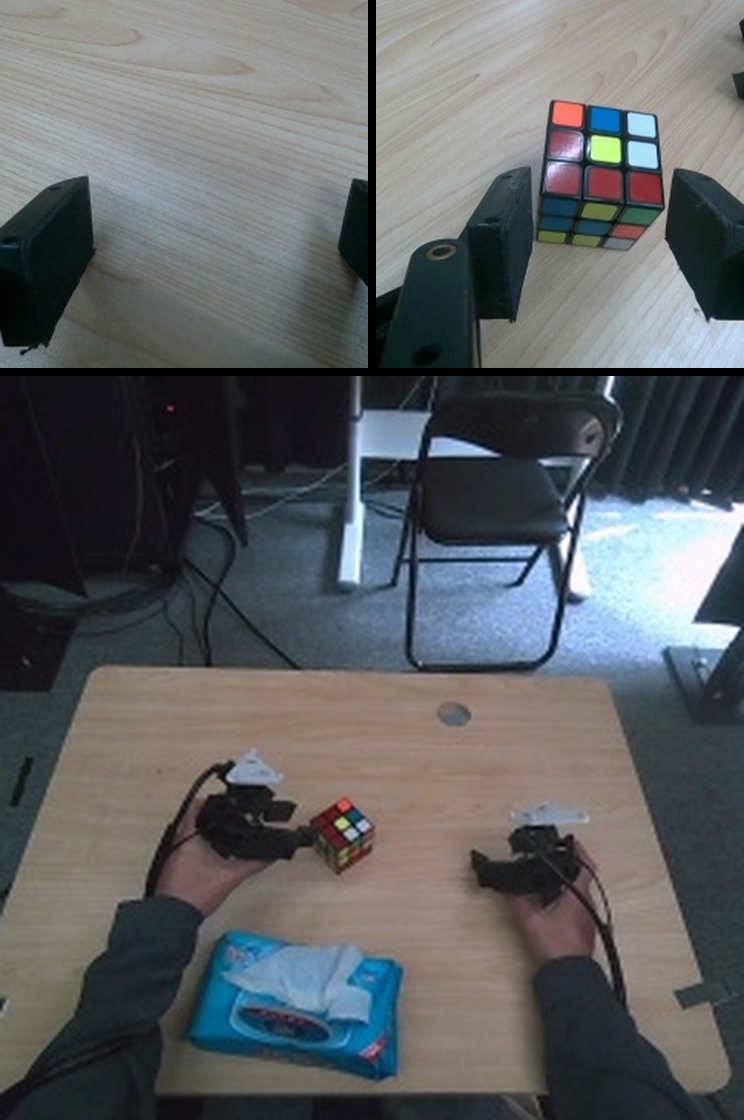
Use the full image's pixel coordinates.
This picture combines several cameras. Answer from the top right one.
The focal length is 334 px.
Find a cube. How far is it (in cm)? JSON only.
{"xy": [600, 178], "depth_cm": 15.0}
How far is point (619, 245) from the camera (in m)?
0.187
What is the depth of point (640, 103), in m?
0.255
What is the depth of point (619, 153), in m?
0.157
